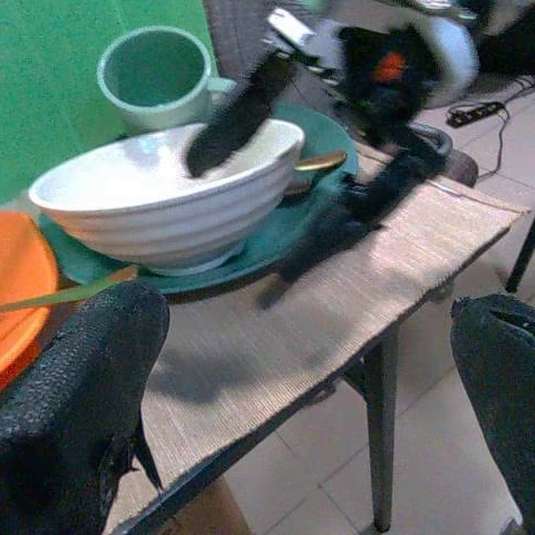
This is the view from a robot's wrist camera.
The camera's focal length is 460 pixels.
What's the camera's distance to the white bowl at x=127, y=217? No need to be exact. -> 21 cm
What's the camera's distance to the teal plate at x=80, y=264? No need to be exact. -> 28 cm
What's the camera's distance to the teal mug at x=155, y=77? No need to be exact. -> 35 cm
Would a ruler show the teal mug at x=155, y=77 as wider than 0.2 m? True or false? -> False
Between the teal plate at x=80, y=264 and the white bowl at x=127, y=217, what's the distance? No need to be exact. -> 9 cm
